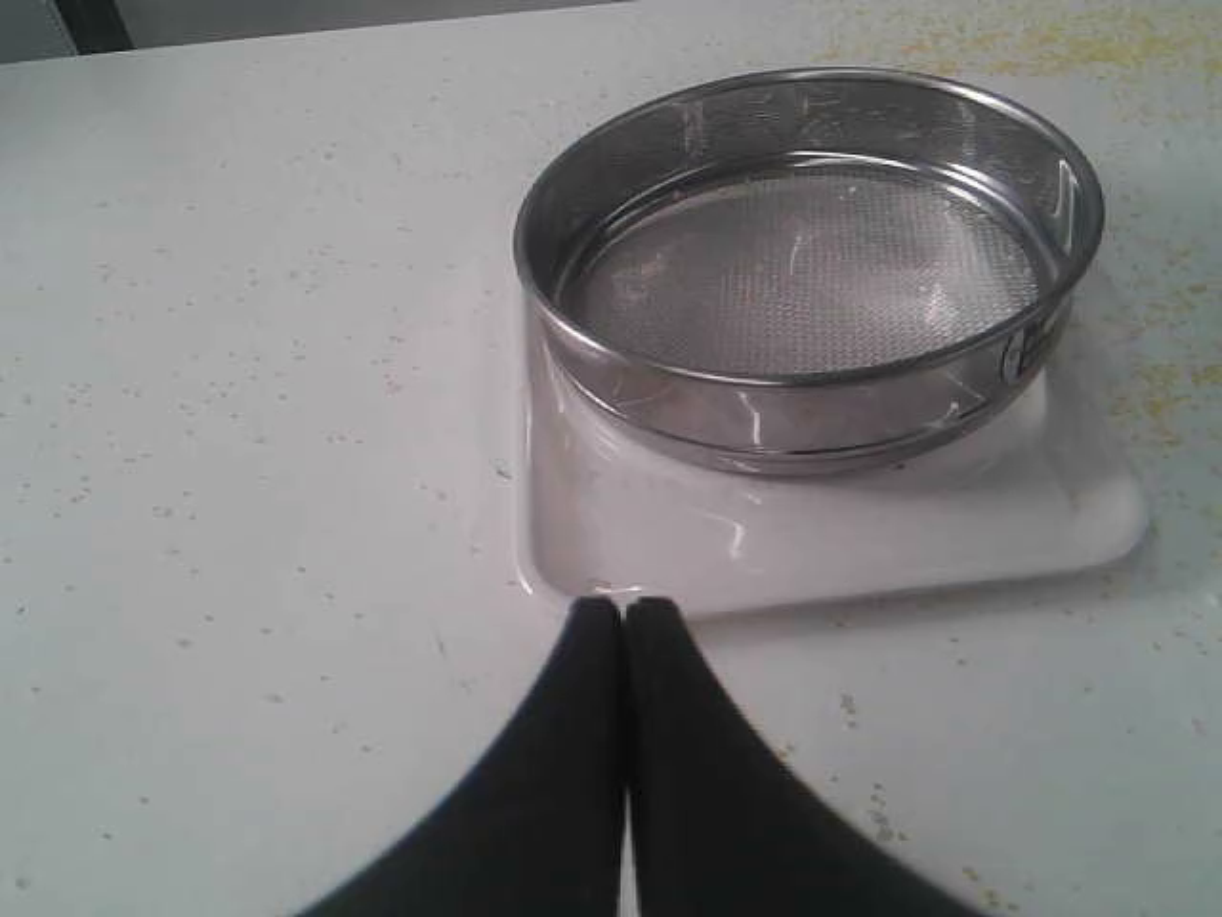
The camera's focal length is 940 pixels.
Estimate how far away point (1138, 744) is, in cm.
24.3
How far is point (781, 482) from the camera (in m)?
0.32
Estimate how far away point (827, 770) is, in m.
0.24
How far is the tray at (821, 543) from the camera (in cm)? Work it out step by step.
Physical span ≈ 20.1 cm
Edges: (522, 461), (1145, 505)
Apparent span = √((1145 - 522)² + (505 - 461)²) = 625 px
Depth = focal length · physical span / apparent span = 940 · 20.1 / 625 = 30.2 cm
